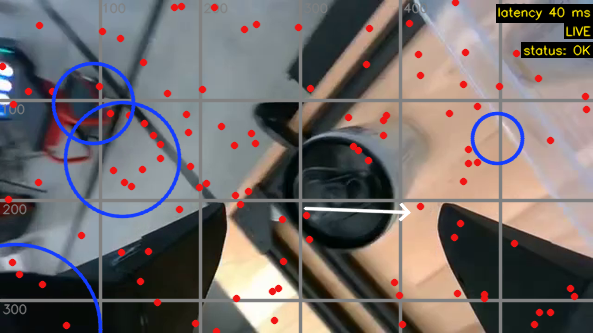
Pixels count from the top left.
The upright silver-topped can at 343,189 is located 3.0 centimeters from the end effector's fingertips.
